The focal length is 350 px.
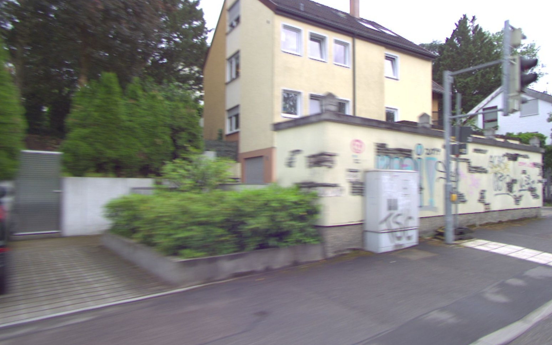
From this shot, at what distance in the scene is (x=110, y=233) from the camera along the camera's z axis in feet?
23.5

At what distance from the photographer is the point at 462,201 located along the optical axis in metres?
8.50

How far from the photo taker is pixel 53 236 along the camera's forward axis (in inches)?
357

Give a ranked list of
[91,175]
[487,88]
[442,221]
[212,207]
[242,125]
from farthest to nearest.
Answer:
[487,88] → [242,125] → [91,175] → [442,221] → [212,207]

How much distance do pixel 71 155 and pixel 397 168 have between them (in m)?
8.10

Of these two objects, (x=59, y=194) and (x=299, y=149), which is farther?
(x=59, y=194)

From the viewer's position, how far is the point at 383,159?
6882 mm

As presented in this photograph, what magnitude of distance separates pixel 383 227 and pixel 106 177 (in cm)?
821

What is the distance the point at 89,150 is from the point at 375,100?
509 inches

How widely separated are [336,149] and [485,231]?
4592 mm

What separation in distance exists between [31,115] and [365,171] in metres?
27.1

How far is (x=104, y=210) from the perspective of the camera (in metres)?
7.52

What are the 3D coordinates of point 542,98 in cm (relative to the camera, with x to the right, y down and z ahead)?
(2217, -597, 2920)

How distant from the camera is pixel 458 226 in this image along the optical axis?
7360mm

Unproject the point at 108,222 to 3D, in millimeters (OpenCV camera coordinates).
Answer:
(-3434, 996, 7350)

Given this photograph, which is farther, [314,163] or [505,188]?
[505,188]

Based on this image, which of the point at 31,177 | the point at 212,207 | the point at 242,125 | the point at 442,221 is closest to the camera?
the point at 212,207

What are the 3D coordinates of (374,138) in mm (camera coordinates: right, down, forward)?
(1896, -631, 6806)

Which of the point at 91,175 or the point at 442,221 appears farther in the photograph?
the point at 91,175

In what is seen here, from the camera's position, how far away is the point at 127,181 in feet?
33.5

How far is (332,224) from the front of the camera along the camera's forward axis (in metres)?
6.11

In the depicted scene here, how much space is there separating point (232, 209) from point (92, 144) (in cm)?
615

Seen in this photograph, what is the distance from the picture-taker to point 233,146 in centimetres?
1724
